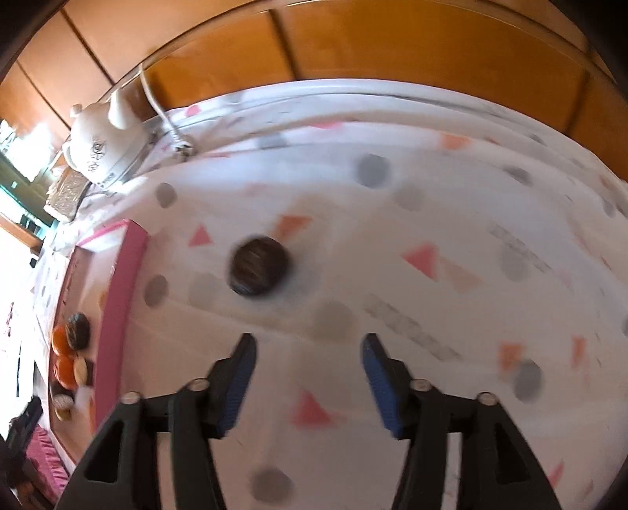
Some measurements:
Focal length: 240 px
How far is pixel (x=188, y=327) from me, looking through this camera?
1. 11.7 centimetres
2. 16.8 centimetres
2
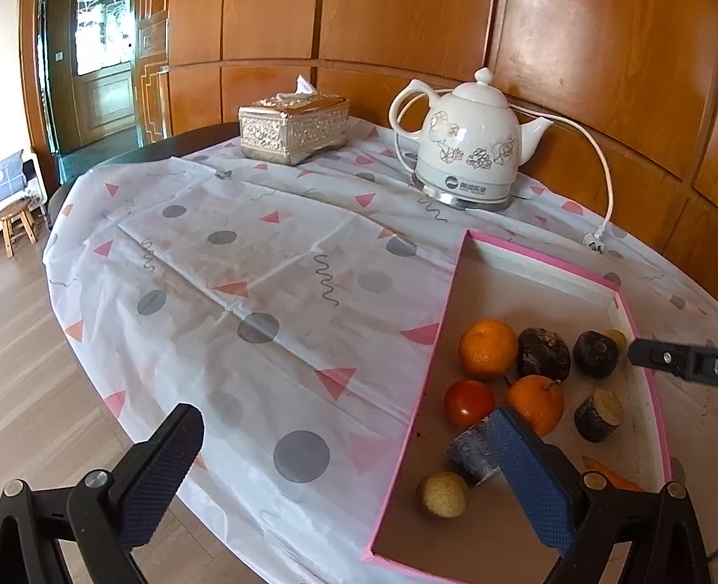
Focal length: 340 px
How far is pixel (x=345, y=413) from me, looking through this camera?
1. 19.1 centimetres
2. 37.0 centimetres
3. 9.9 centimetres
1
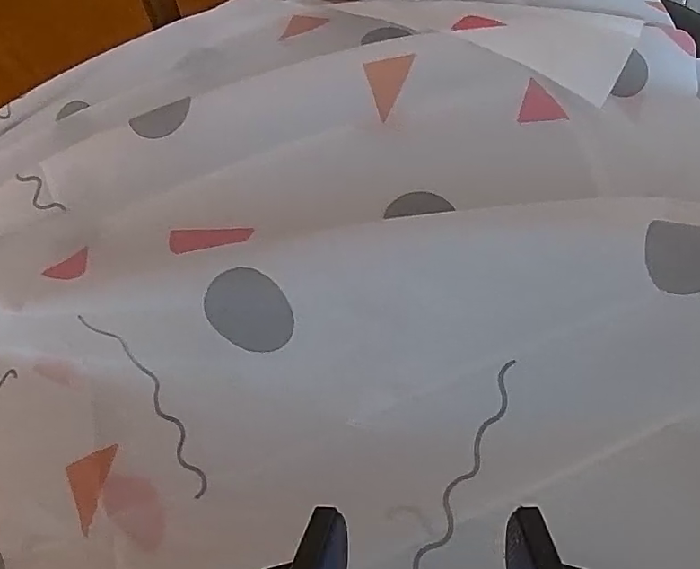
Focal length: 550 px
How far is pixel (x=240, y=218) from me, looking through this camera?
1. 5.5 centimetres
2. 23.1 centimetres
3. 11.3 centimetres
2
